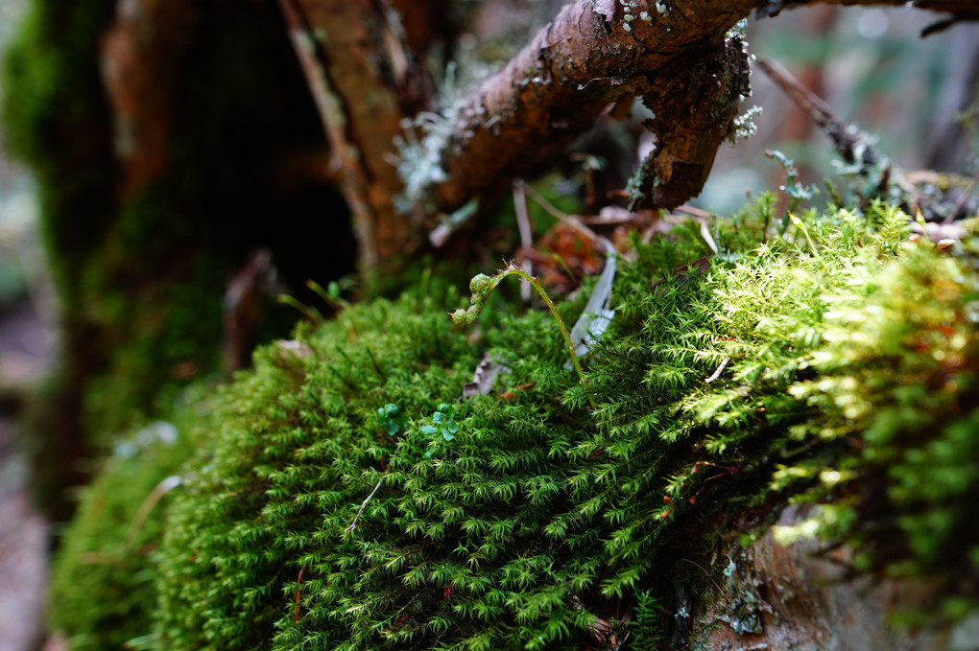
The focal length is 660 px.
Measure how far the curved moss stalk seen at (x=484, y=293) and the bare twig seen at (x=523, y=236) are from each other. A rough figure will do. Reply in plain English.

The segment joining the curved moss stalk seen at (x=484, y=293) and the bare twig seen at (x=523, y=236) has a length of 102 mm.

Please identify which of the bare twig seen at (x=523, y=236) and the curved moss stalk is nearest the camera. Reply in plain English.

In the depth comparison of the bare twig seen at (x=523, y=236) and the curved moss stalk, the closer one is the curved moss stalk.

Depth of point (x=897, y=228) from the viewer? A rough figure will do. Reply in plain English.

The depth at point (x=897, y=228) is 172 mm.

Figure out whether point (x=909, y=299) or point (x=422, y=495) is nearer the camera. Reply in plain English.

Checking point (x=422, y=495) against point (x=909, y=299), the one with less depth is point (x=909, y=299).

At what distance from the camera does point (x=730, y=400) appear? A rough figure will do. Reply in plain English.

The range from the camera to point (x=730, y=400) is 154 mm.

How much is the distance from point (x=909, y=299) to point (x=897, y=228)? A rough figure will do. Reply in plain English.

A straight line from point (x=909, y=299) to point (x=897, y=228) would be 46 mm long.

